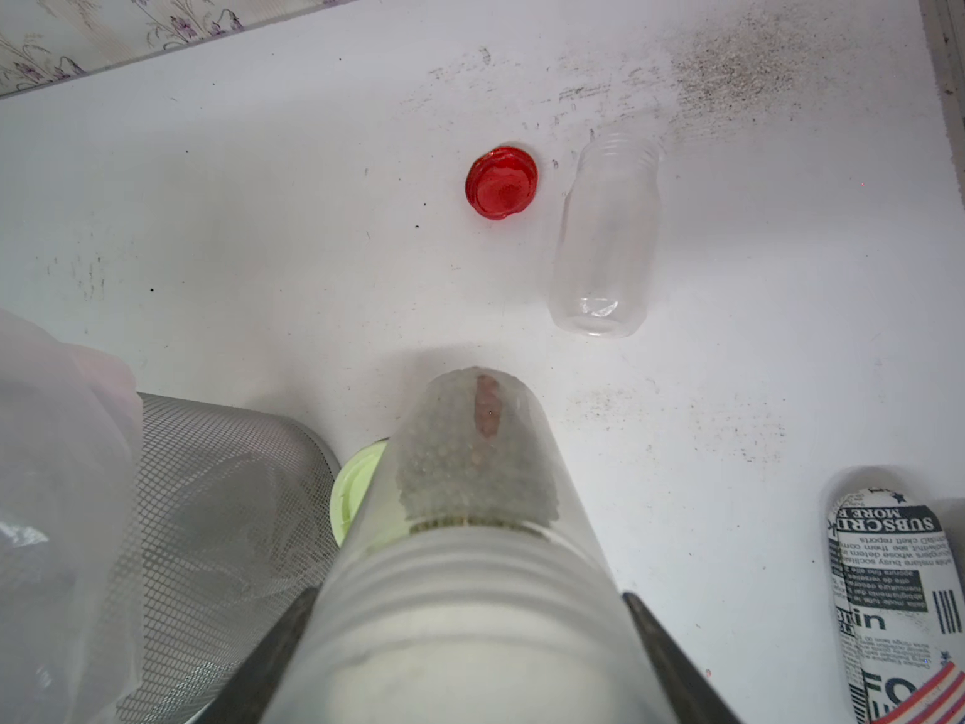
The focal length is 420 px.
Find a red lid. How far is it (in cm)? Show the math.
Position in the image: (501, 179)
Edges: (467, 196), (536, 168)
Span in pixels = sqrt((536 - 467)^2 + (196 - 168)^2) = 74 px
Actual span ≈ 6.6 cm
Depth = focal length * actual span / span in pixels = 420 * 6.6 / 74 = 37.5 cm
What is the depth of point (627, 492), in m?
0.341
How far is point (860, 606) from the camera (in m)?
0.278
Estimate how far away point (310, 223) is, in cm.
43.1
